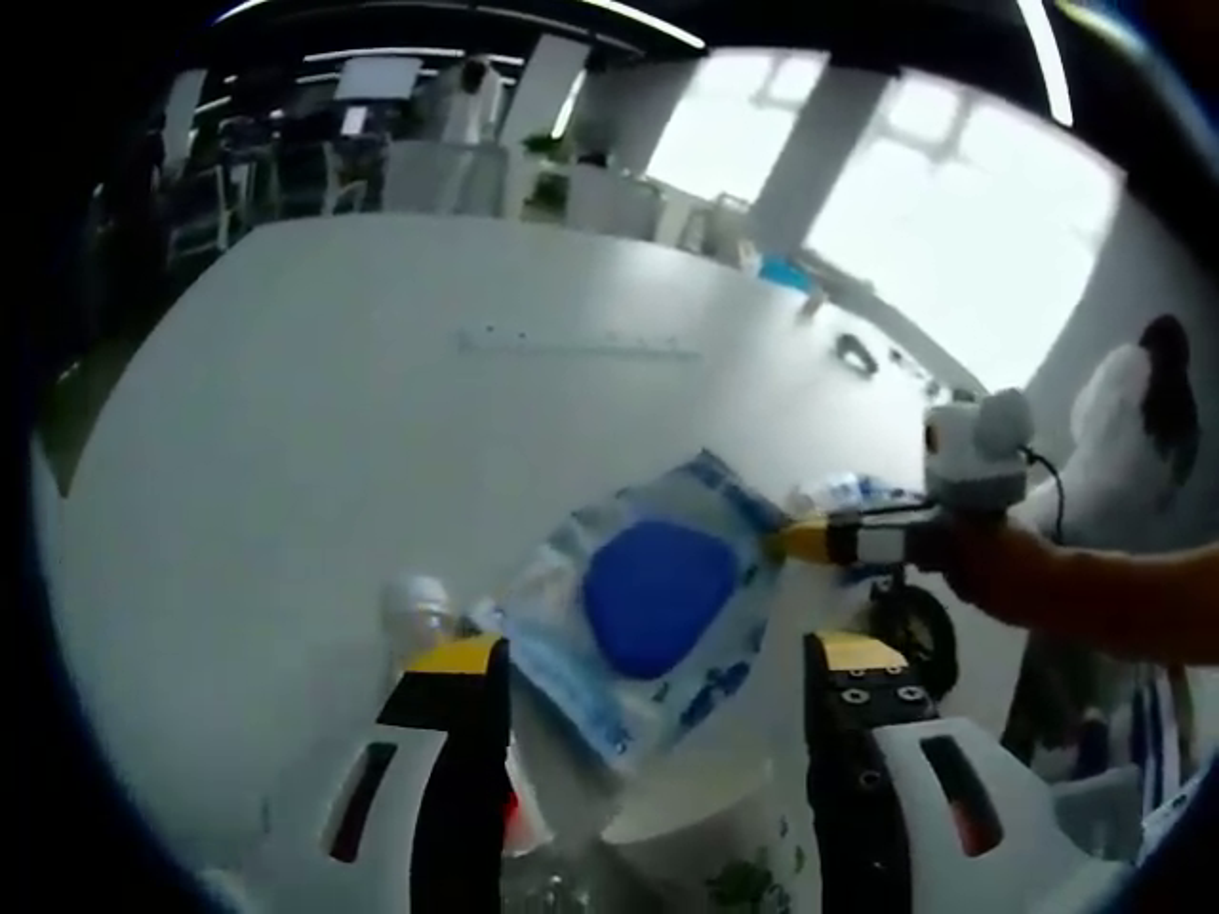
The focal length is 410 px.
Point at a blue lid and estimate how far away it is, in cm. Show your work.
Position in the image: (661, 579)
Edges: (607, 542), (700, 635)
Size in pixels = sqrt((700 - 607)**2 + (635 - 542)**2) = 132 px
Real size ~ 7.6 cm
Distance from the camera = focal length * real size / size in pixels = 410 * 7.6 / 132 = 23.6 cm
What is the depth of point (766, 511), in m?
0.284
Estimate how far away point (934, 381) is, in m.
1.159
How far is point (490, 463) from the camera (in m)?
0.257
